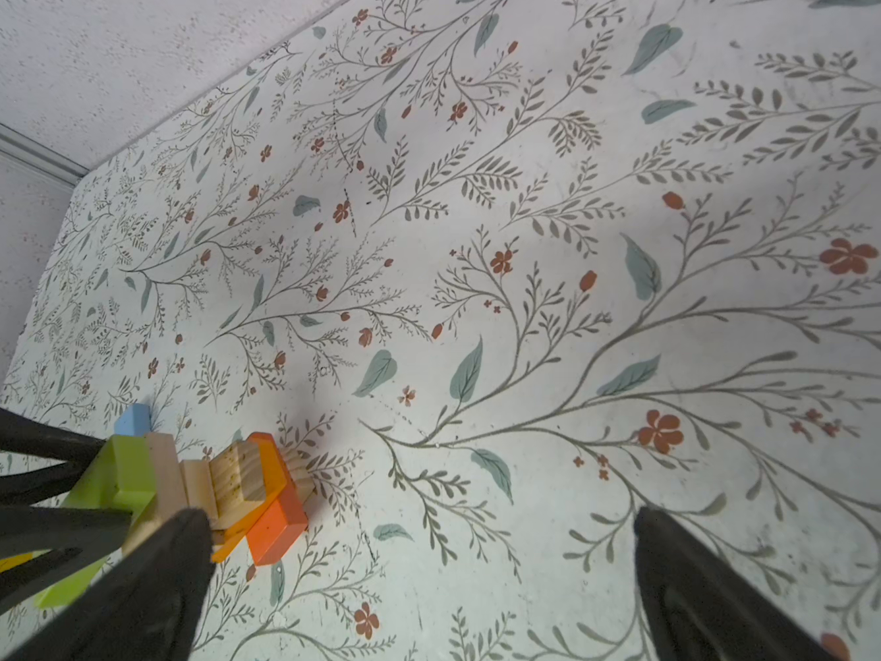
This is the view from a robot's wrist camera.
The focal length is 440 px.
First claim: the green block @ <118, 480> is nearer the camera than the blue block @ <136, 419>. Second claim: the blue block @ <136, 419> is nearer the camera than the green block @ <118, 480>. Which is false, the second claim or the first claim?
the second claim

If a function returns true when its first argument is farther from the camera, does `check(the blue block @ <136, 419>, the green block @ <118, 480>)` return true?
yes

